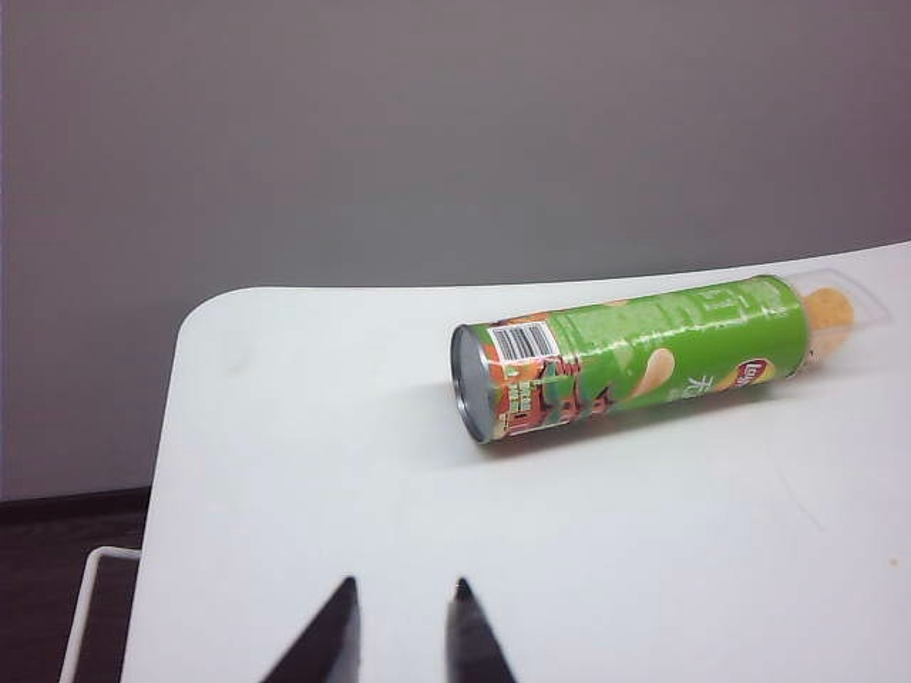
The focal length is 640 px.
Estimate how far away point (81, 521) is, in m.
1.058
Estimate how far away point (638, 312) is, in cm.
35.8
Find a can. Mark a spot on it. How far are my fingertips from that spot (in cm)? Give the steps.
Where the fingertips would meet: pixel (404, 602), depth ≈ 9.5 cm
Can: pixel (538, 370), depth ≈ 32.9 cm
Forward = object depth - fingertip depth = 32.9 - 9.5 = 23.4 cm
Right of the fingertips ≈ 4.6 cm
Down from the fingertips ≈ -2.4 cm
Total distance = √(forward² + right² + down²) = √(23.4² + 4.6² + (-2.4)²) = 24.0 cm
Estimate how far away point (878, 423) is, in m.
0.403
